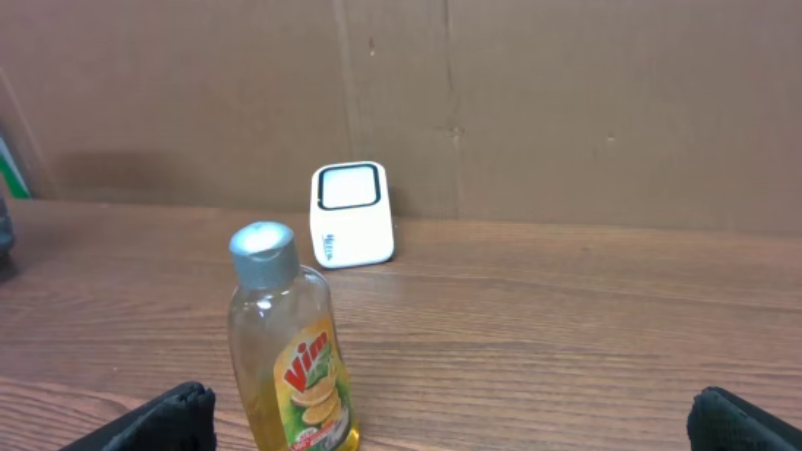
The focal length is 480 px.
Looking through the camera, the label is about 10 in away.
Looking through the camera, the yellow bottle is about 10 in away.
Compared with the jaws, the yellow bottle is off to the left.
The side-to-side move that centers the gripper on the label is 3 in to the left.
